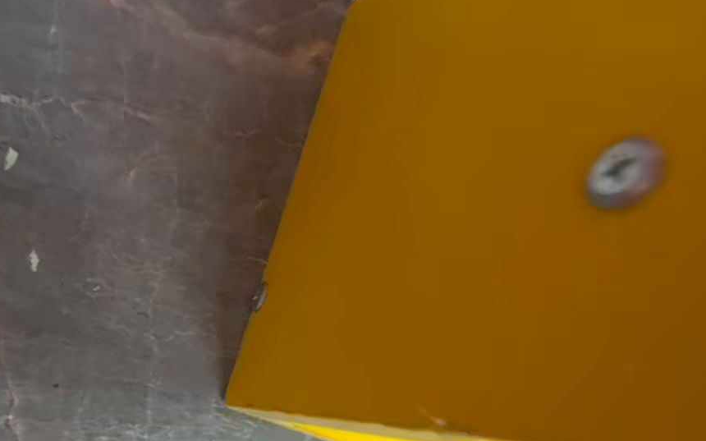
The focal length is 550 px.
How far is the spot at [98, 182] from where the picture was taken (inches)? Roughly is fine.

Approx. 7 inches

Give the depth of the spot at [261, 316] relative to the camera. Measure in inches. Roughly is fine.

Approx. 7 inches

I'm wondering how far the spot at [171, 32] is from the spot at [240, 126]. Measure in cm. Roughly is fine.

Approx. 4 centimeters

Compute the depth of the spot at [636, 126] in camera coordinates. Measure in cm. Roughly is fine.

Approx. 9 centimeters

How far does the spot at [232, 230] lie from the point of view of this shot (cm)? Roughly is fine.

Approx. 20 centimeters

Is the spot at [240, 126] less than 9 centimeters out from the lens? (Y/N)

N

